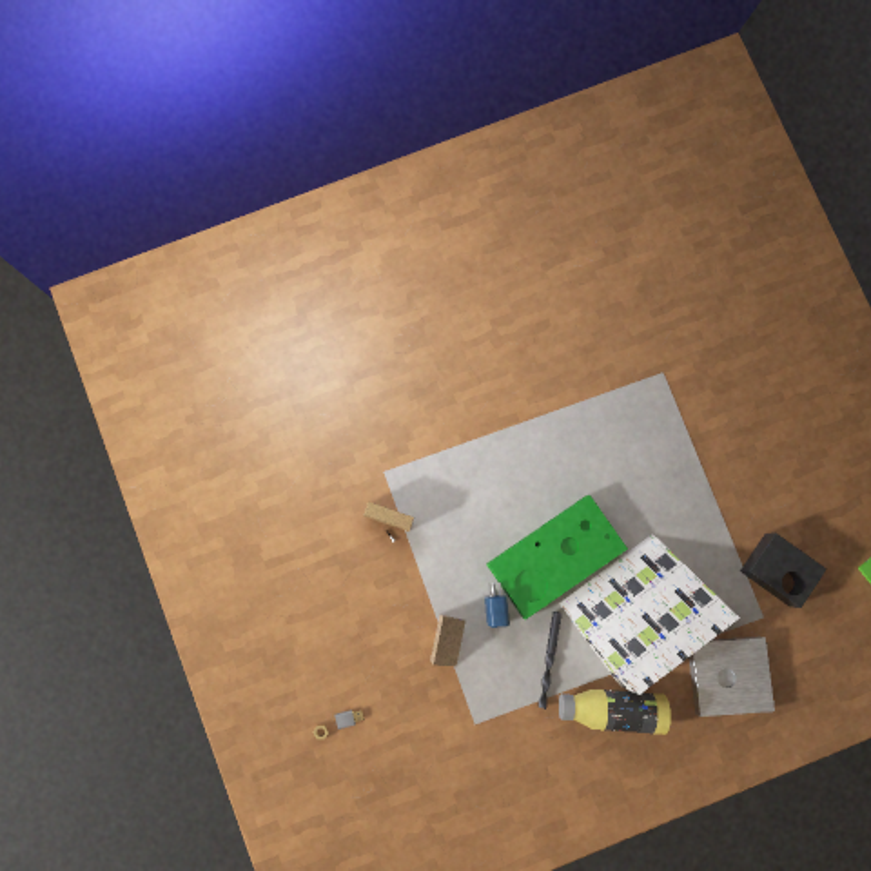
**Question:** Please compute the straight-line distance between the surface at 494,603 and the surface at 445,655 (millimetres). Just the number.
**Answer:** 87

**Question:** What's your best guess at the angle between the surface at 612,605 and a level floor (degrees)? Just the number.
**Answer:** 32

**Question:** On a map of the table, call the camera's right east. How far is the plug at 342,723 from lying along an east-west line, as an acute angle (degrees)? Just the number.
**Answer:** 15

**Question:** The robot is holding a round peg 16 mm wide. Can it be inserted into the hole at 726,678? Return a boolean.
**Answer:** True

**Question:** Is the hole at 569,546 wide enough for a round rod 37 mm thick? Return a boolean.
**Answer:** False

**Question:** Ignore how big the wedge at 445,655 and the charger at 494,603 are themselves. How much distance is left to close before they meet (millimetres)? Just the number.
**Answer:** 26

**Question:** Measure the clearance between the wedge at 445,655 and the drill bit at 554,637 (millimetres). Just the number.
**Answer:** 104

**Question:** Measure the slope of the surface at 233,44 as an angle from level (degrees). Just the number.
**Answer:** 90

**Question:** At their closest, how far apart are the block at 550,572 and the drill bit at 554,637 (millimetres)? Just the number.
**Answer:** 13

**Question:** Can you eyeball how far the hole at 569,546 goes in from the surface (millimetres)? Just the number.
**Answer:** 6

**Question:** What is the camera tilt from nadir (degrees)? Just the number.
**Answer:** 9

